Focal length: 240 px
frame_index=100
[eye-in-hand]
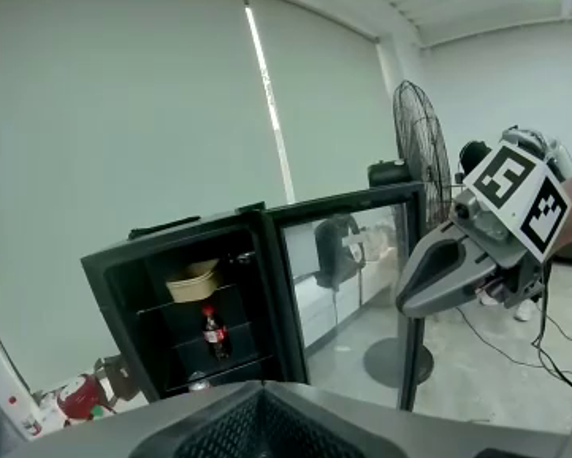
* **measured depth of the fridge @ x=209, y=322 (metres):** 0.58
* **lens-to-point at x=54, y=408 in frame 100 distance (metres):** 0.60
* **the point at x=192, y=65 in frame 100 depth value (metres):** 1.20
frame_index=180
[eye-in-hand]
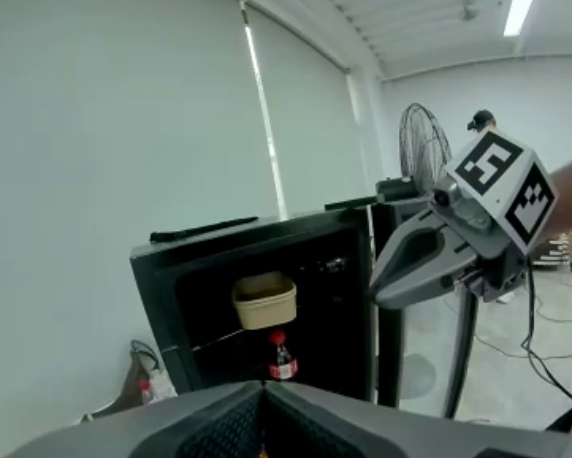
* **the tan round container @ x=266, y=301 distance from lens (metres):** 0.37
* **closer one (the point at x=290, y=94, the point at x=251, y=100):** point at x=251, y=100
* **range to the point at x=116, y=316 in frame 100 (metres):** 0.40
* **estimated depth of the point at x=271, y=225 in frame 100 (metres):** 0.45
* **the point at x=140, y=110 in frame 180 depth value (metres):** 0.89
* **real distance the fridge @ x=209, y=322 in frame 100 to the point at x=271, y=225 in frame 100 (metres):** 0.33
